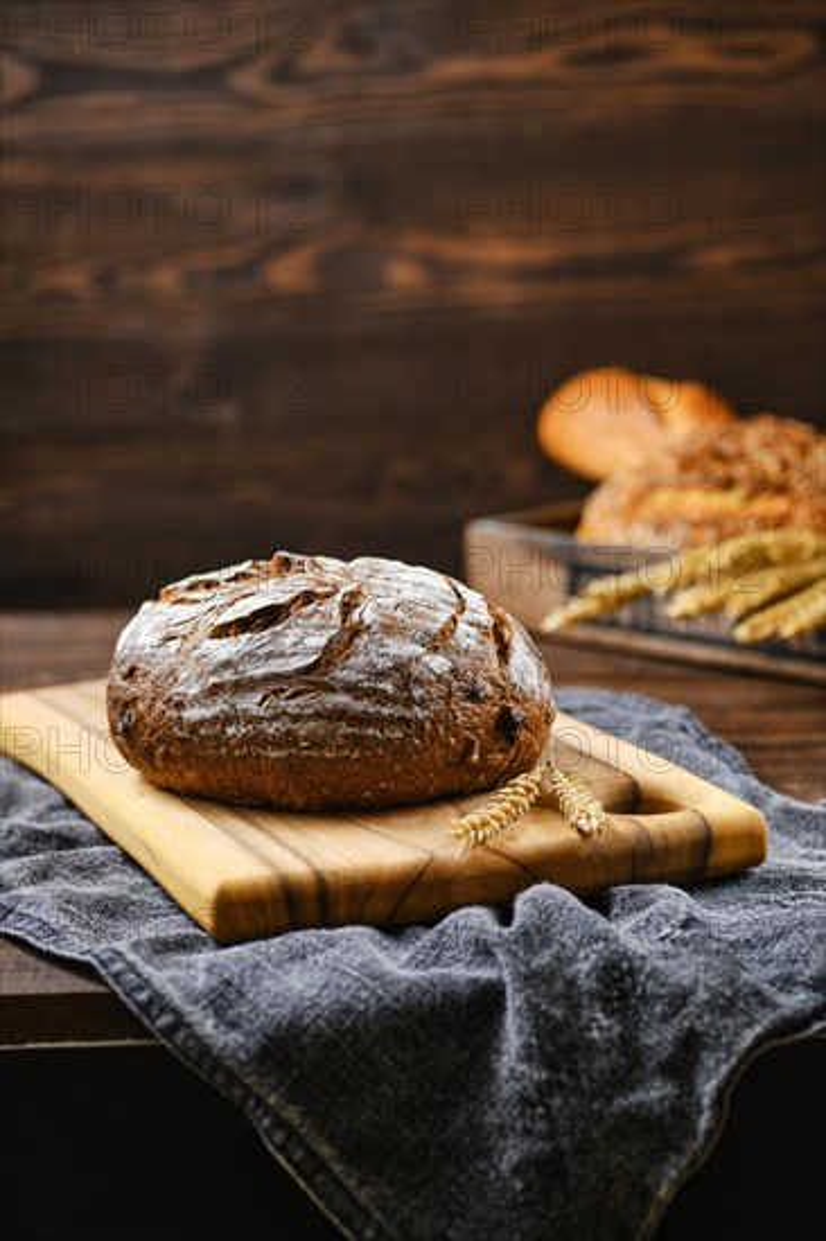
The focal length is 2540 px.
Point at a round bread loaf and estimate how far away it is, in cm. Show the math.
Pixel: (326, 684)
Endpoints: (109, 680), (547, 693)
Size in pixels = √((547 - 109)² + (693 - 680)²) = 438 px
Actual size ≈ 21.0 cm
Depth = focal length · actual size / size in pixels = 2540 · 21.0 / 438 = 121.8 cm
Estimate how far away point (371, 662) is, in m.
1.208
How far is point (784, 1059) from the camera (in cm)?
109.1
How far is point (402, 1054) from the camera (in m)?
1.045
